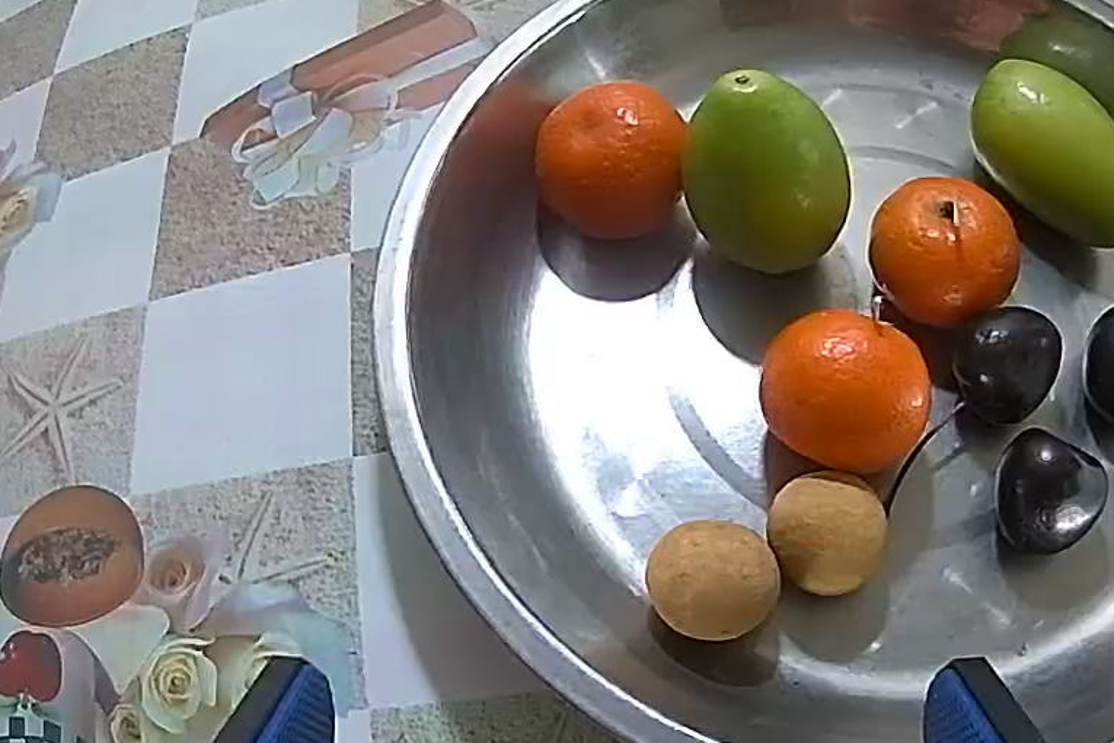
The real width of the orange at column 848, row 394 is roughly 3.5 centimetres.
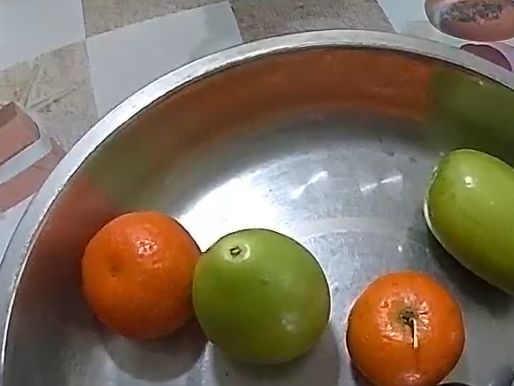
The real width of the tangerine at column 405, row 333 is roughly 3.5 centimetres.
